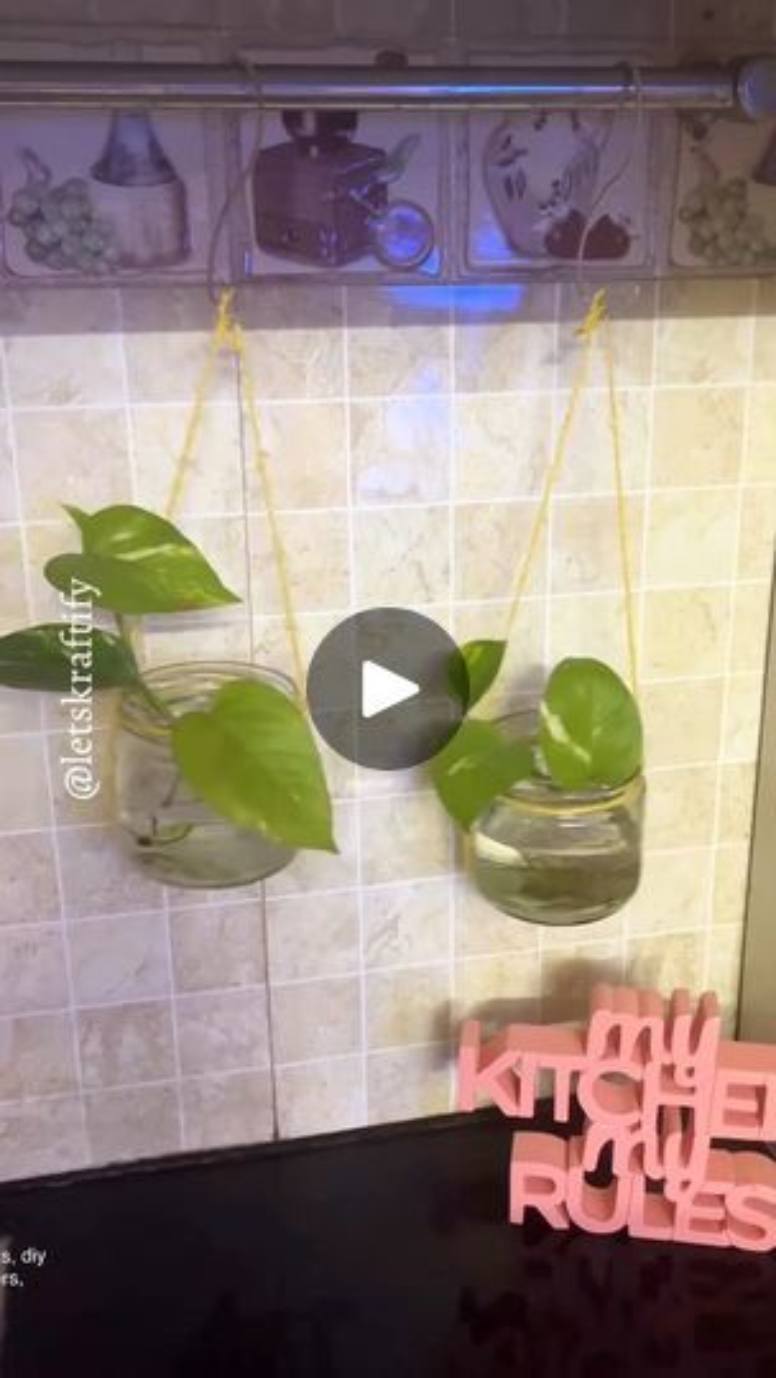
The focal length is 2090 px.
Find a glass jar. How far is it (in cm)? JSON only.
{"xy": [172, 800], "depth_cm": 98.3}
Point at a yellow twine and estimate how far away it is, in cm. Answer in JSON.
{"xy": [557, 465], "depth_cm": 102.9}
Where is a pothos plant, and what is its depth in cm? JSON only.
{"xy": [557, 746], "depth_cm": 98.2}
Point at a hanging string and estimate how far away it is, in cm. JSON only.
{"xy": [238, 350], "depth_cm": 97.8}
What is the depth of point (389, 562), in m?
1.030
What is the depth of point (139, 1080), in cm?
109.5
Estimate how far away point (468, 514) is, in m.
1.030
